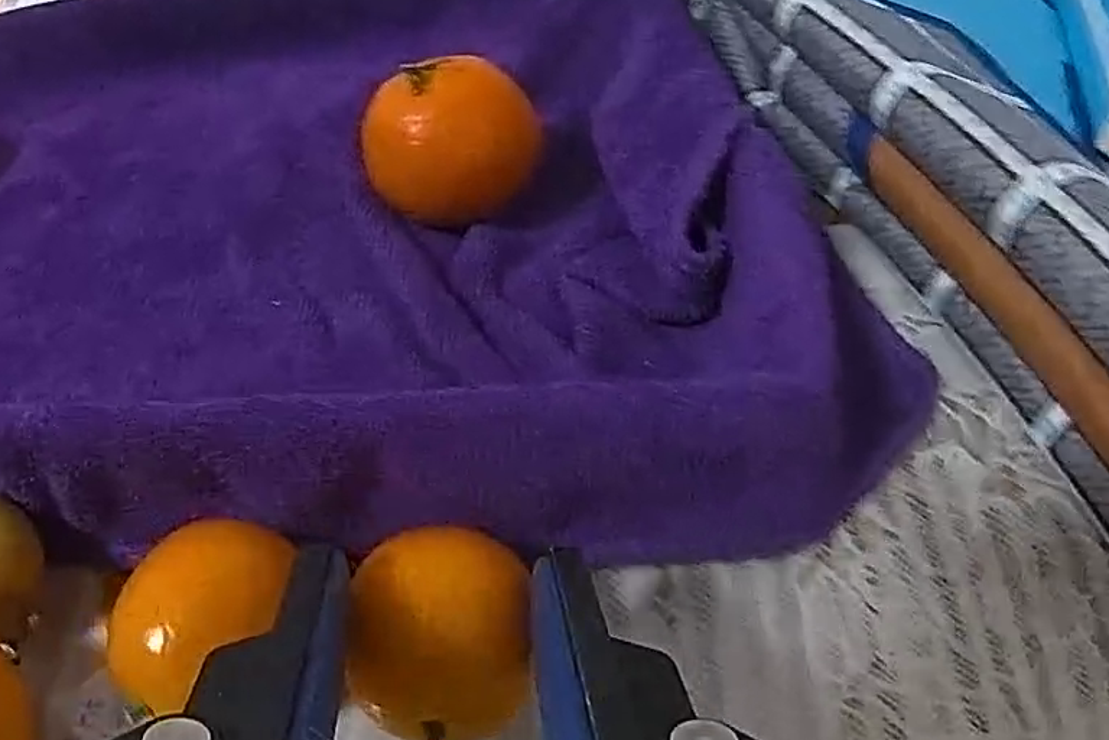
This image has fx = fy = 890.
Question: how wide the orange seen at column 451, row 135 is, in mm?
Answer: 42

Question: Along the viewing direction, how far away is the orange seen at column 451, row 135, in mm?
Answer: 199

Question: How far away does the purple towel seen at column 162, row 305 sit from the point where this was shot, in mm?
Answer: 208

